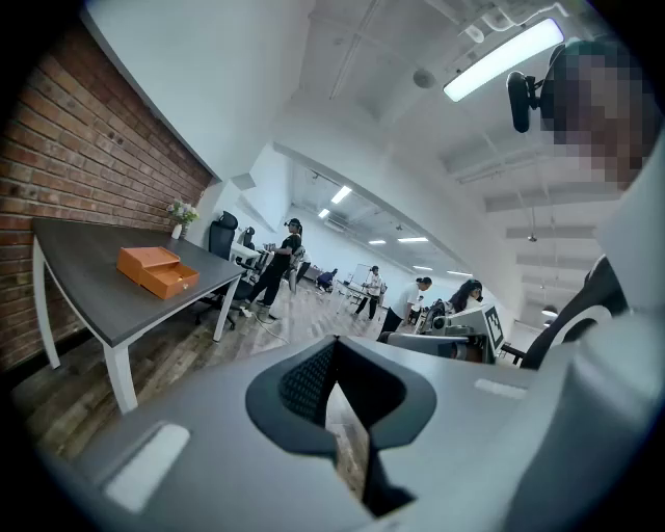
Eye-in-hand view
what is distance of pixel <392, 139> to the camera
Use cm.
I'd estimate 181.7 cm.
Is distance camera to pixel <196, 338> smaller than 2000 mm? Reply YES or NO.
YES.
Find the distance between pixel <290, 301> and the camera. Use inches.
About 130.1 in from the camera.
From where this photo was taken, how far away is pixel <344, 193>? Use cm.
Estimated at 347.4 cm.
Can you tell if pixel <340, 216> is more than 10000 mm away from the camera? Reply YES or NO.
NO.
